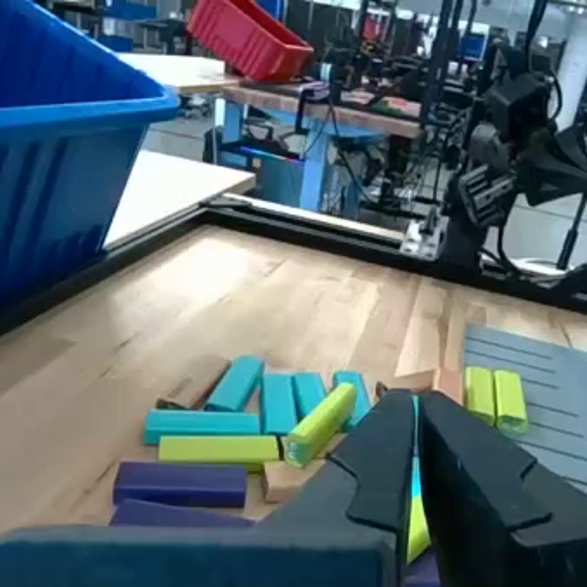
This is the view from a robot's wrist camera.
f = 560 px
Question: How far is the purple block at (168, 483) from where the picture was taken? Report lengths in centimetres.
Answer: 32.2

Question: How far is the purple block at (168, 483) displaced sideways from the gripper fingers? Report lengths in centimetres. Positive means right.
Answer: -12.0

Question: Determine the vertical component, in the gripper camera image, of the purple block at (168, 483)'s offset from the gripper's pointing line. Report lengths in centimetres. Count up as positive.
Answer: -14.6

